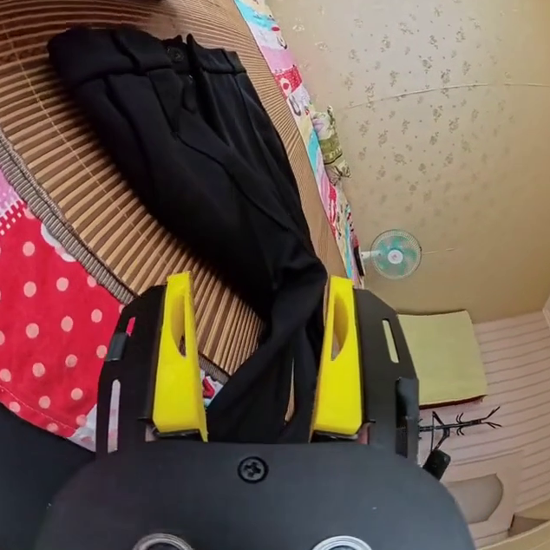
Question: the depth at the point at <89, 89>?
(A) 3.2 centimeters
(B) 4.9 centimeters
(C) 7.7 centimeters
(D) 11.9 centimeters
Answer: D

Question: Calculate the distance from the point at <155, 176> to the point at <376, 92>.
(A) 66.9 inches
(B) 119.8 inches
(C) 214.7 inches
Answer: A

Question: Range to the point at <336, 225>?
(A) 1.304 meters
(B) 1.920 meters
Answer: A

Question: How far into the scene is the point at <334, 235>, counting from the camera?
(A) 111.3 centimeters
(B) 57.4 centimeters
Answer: A

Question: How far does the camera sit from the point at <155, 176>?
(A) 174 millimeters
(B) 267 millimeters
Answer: A

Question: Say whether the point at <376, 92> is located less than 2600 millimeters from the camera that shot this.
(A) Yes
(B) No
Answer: A

